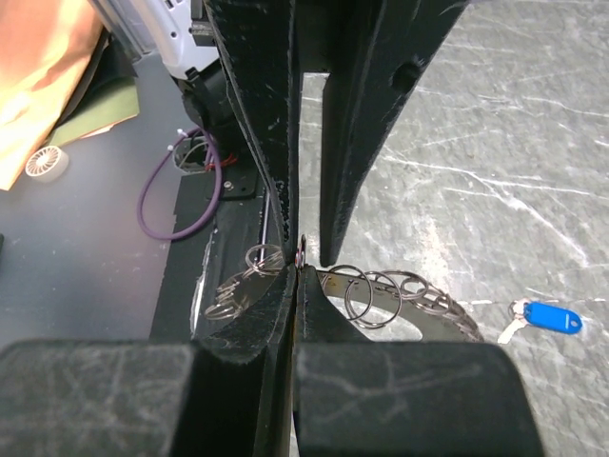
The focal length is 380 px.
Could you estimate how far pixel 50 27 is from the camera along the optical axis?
0.697 m

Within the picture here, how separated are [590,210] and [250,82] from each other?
43.7 centimetres

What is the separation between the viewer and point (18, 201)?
0.580m

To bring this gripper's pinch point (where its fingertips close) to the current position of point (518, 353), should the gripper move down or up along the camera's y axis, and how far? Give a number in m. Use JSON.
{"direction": "down", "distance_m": 0.100}

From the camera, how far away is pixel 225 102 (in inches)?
17.09

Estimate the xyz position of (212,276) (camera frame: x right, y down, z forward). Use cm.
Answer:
(-11.7, 5.9, 44.4)

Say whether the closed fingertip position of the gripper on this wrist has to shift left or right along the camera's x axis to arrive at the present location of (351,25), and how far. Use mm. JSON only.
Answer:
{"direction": "right", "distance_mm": 17}

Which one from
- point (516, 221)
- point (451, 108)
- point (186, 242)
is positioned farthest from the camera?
point (451, 108)

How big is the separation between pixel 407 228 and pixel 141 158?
0.412 meters

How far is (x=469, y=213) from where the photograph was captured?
42.4cm

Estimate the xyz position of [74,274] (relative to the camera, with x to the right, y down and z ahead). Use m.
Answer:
(-0.311, 0.063, 0.487)

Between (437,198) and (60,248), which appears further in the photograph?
(60,248)

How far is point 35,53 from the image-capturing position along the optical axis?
679mm

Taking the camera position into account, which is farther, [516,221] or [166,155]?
[166,155]

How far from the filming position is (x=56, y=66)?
26.51 inches

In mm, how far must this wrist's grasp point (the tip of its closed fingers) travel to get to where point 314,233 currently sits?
302

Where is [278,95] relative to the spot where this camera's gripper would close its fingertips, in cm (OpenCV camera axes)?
(-0.4, -5.4, -4.8)

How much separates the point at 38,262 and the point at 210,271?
0.263 meters

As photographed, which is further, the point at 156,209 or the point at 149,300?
the point at 156,209

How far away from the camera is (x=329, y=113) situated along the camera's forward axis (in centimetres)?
13.9

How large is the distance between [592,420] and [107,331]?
492 mm

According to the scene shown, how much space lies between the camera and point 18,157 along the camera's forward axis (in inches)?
23.41

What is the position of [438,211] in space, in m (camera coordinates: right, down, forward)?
(0.147, -0.017, 0.434)

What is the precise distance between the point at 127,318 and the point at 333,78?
0.408 metres

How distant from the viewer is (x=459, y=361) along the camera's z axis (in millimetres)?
33

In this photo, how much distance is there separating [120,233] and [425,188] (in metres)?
0.406

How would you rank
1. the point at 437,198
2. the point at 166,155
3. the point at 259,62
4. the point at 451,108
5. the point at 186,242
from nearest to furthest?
1. the point at 259,62
2. the point at 437,198
3. the point at 186,242
4. the point at 451,108
5. the point at 166,155
